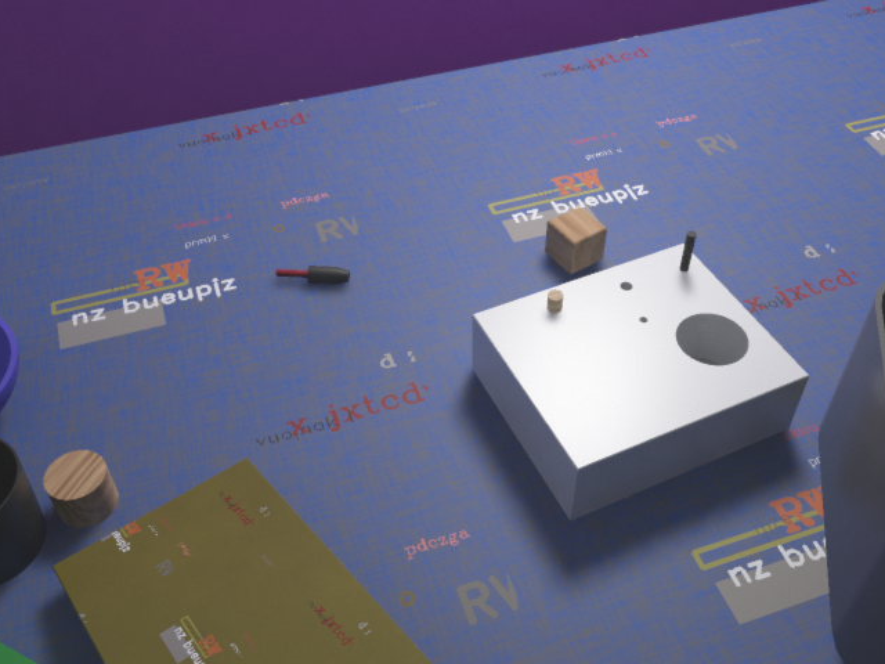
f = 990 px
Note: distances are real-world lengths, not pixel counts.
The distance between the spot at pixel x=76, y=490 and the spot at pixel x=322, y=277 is 6.8 in.
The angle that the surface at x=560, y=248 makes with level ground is 90°.
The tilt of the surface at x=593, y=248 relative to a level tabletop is 90°.
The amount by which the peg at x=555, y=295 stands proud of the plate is 0.3 in.
